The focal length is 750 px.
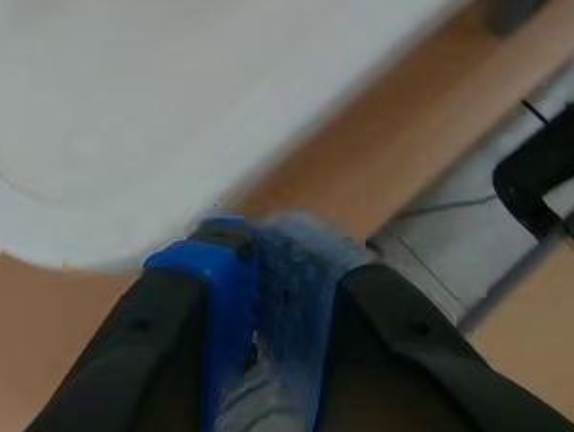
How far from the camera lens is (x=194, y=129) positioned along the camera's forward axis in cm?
23.7

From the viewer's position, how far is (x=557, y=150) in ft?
1.603

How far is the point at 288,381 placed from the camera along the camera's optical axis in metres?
0.124

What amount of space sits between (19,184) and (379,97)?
28.1 centimetres

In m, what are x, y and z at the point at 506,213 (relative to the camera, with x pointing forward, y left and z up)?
(1.093, -0.304, 0.004)

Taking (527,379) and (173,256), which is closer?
(173,256)

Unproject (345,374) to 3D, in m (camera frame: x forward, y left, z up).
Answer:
(0.104, -0.008, -0.022)

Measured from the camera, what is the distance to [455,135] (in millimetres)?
461

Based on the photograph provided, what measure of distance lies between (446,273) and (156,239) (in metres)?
0.895

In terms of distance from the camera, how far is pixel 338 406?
107mm

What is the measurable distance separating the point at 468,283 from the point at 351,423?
1016 mm

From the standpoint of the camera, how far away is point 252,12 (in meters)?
0.242

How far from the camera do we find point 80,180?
0.762 ft

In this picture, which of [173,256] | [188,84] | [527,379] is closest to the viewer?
[173,256]

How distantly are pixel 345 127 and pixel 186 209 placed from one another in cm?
24.4

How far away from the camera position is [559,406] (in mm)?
427

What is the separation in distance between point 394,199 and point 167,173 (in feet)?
0.806

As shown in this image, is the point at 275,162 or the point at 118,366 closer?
the point at 118,366

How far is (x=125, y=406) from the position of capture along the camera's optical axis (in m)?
0.076

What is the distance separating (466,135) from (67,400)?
411mm

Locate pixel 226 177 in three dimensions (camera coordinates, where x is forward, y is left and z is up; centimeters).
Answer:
(23.7, 2.0, 1.2)

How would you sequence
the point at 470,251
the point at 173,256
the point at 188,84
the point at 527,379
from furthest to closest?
the point at 470,251 > the point at 527,379 > the point at 188,84 > the point at 173,256
